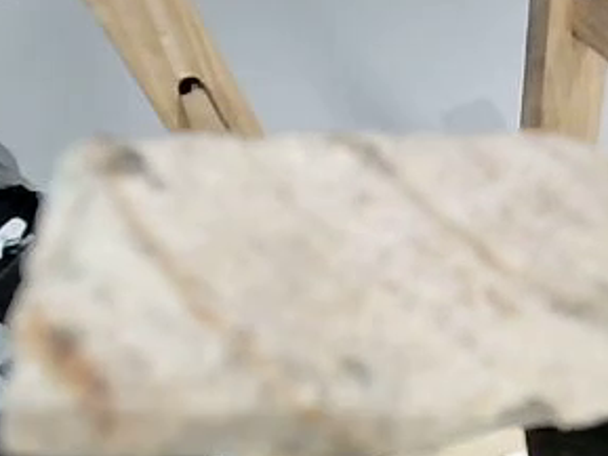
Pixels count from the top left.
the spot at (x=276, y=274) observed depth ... 58 mm
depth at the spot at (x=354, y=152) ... 62 mm
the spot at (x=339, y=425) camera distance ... 54 mm
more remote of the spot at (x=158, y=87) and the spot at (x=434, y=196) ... the spot at (x=158, y=87)
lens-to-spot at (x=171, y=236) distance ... 59 mm
